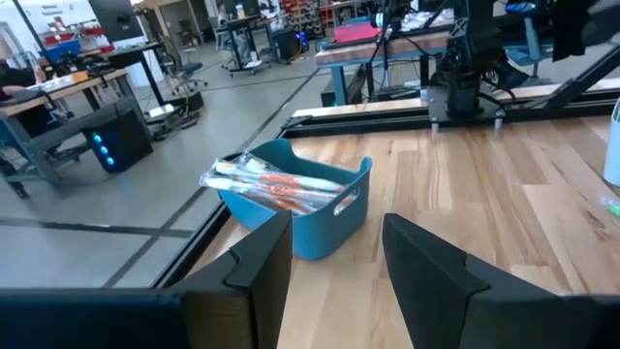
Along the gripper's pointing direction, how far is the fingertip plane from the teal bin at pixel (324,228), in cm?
21

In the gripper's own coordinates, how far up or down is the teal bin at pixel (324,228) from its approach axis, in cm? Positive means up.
-11

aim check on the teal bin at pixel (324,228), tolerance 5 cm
nope

